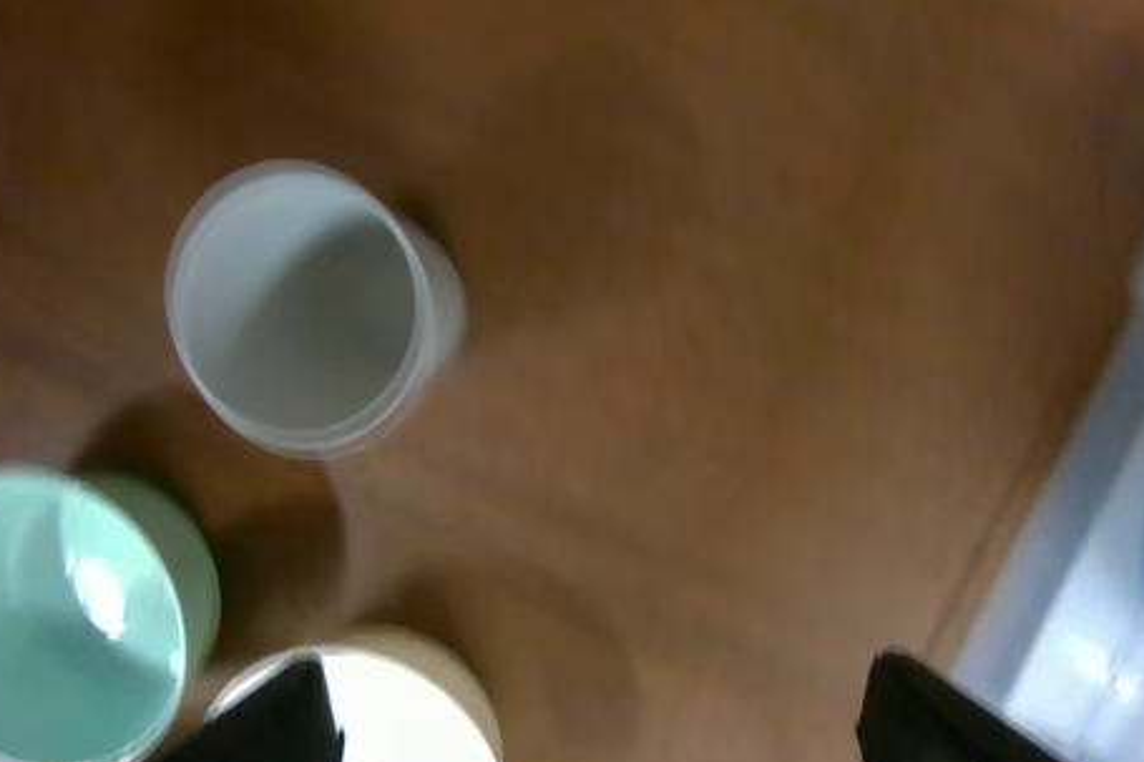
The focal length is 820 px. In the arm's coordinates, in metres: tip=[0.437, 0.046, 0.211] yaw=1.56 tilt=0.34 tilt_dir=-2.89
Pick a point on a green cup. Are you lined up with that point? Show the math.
Green cup: at (49, 592)
Spot straight below the gripper: (656, 421)
Error right in the picture ~ -0.259 m
Error up in the picture ~ -0.081 m
Picture right, in the arm's axes = (cos(yaw), sin(yaw)) = (cos(1.56), sin(1.56)) = (0.011, 1.000)
Picture up, in the arm's axes = (-sin(yaw), cos(yaw)) = (-1.000, 0.011)
Move = error right * picture right + error up * picture up = -0.259 * (0.011, 1.000) + (-0.081) * (-1.000, 0.011) = (0.078, -0.260) m
Goal = tip + move = (0.437, 0.046) + (0.078, -0.260) = (0.515, -0.214) m
Length of the move = sqrt(0.078**2 + (-0.260)**2) = 0.271 m
Lined up (within 0.02 m)? 0.271 >= 0.02, so no
